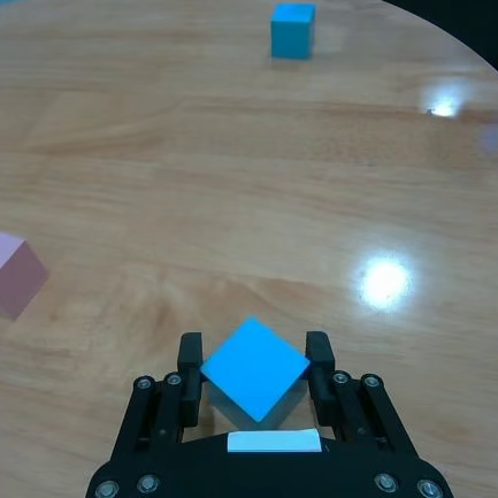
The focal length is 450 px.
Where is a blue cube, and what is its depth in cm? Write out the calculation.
Location: (292, 21)
Opposite edges: (292, 4), (292, 58)
Size in pixels = 58 - 4 = 54 px
Real size ≈ 4.0 cm
Depth = focal length * real size / size in pixels = 450 * 4.0 / 54 = 33.3 cm
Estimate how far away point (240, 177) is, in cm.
27.7
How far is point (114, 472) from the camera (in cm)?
9.8
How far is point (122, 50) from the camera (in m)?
0.396
